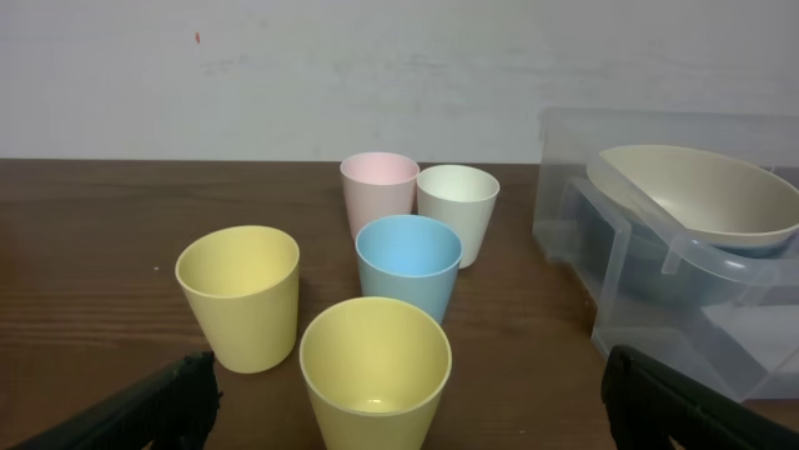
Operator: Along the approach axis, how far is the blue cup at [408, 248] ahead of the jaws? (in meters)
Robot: 0.211 m
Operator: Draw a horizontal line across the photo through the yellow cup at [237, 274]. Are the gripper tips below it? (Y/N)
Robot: Y
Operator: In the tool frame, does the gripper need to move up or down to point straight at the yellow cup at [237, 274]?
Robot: down
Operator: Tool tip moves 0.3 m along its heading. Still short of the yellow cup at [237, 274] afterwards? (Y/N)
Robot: N
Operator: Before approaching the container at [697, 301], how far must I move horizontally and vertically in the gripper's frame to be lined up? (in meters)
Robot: 0.176 m to the right, 0.074 m down
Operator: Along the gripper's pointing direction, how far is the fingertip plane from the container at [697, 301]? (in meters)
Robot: 0.125 m
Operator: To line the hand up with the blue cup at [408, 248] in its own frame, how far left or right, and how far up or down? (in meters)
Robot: 0.005 m to the right, 0.085 m down
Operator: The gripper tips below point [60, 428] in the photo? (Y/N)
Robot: N
